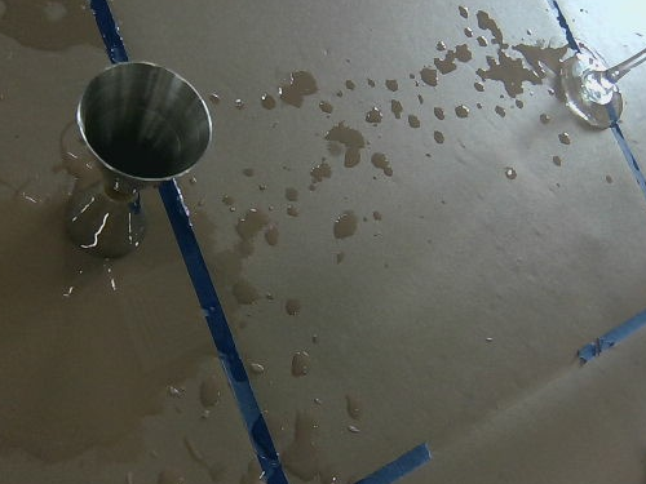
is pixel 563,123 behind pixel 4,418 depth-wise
yes
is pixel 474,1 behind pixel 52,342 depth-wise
yes
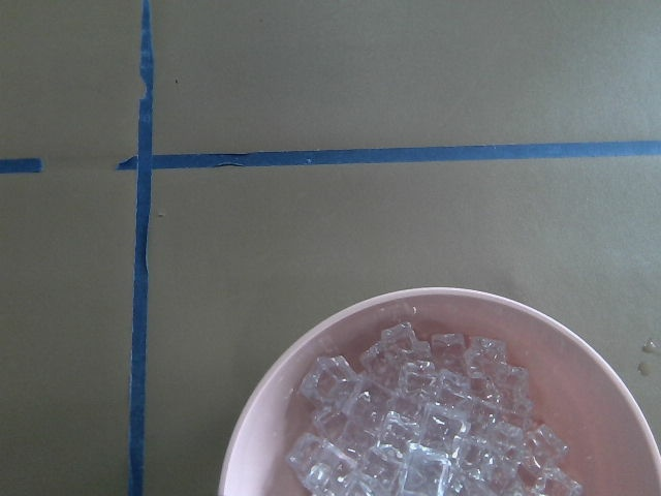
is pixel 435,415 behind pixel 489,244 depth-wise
no
